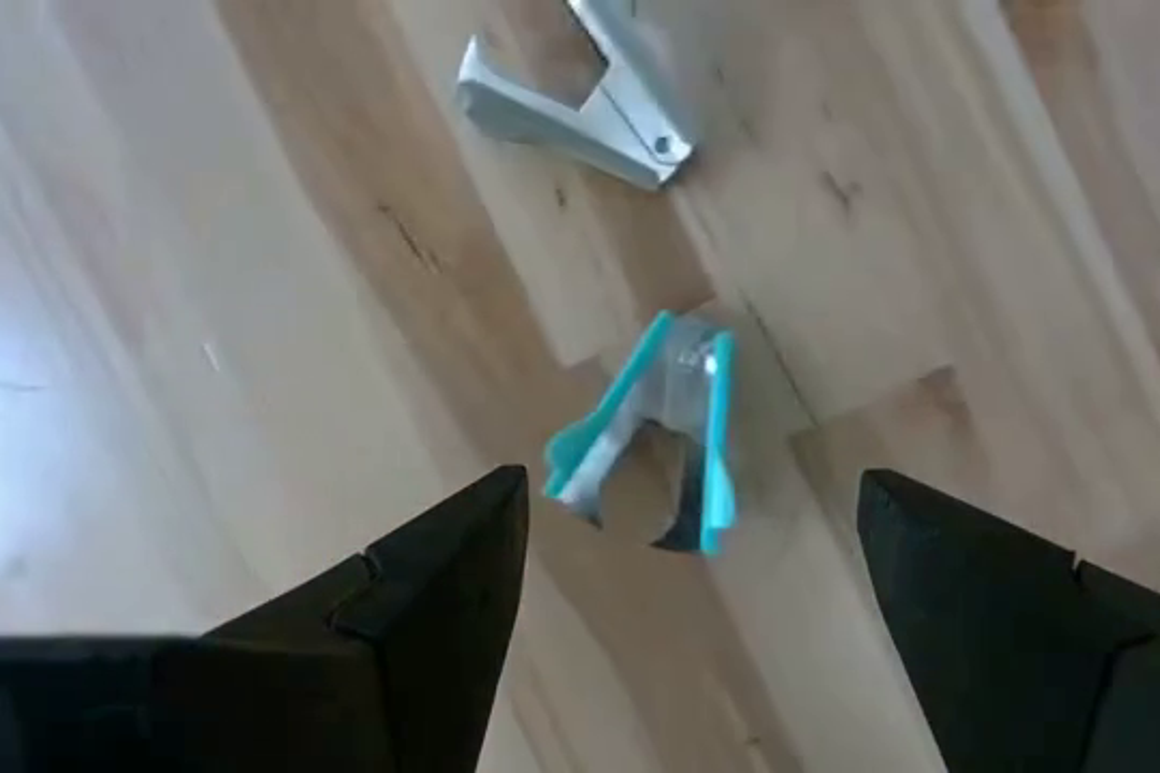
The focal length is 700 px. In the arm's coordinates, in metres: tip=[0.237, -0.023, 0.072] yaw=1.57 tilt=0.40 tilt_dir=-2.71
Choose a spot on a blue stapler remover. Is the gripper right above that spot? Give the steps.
Blue stapler remover: pixel (671, 385)
Spot straight below the gripper: (719, 480)
Error right in the image ≈ -0.012 m
Error up in the image ≈ 0.022 m
Image right, in the arm's axes = (cos(yaw), sin(yaw)) = (cos(1.57), sin(1.57)) = (0.001, 1.000)
Image up, in the arm's axes = (-sin(yaw), cos(yaw)) = (-1.000, 0.001)
Move = error right * image right + error up * image up = -0.012 * (0.001, 1.000) + 0.022 * (-1.000, 0.001) = (-0.022, -0.012) m
Goal = tip + move = (0.237, -0.023) + (-0.022, -0.012) = (0.215, -0.035) m
Length of the move = sqrt((-0.022)^2 + (-0.012)^2) = 0.025 m
Lined up (within 0.02 m)? 0.025 >= 0.02, so no
